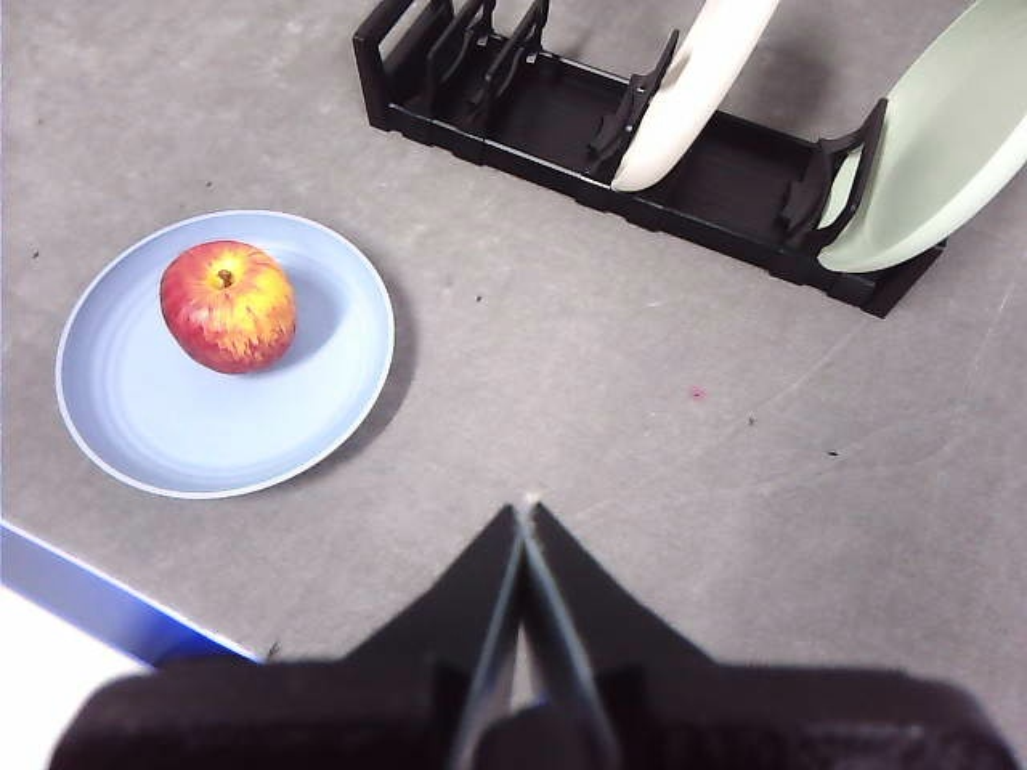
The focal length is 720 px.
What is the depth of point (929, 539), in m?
0.440
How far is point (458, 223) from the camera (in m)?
0.523
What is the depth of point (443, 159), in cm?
54.7
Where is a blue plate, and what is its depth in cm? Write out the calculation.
Pixel: (177, 429)
Edge pixels: (58, 355), (390, 355)
Size in pixels = 390 - 58 = 332 px
Real size ≈ 19.9 cm
Depth = focal length × real size / size in pixels = 720 × 19.9 / 332 = 43.2 cm
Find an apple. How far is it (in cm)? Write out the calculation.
Pixel: (227, 292)
Edge pixels: (227, 241), (227, 372)
Size in pixels = 372 - 241 = 131 px
Real size ≈ 7.7 cm
Depth = focal length × real size / size in pixels = 720 × 7.7 / 131 = 42.3 cm
